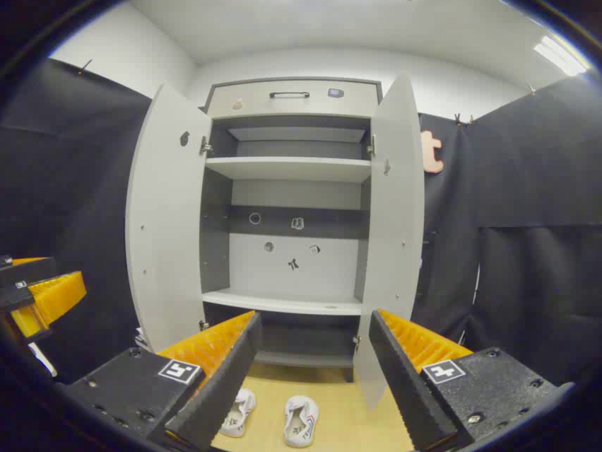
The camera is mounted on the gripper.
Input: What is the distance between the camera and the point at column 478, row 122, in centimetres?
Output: 94.7 cm
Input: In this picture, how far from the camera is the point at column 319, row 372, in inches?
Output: 25.1 in
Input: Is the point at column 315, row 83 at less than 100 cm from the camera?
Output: Yes
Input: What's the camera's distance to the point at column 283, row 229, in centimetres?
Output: 84.4 cm
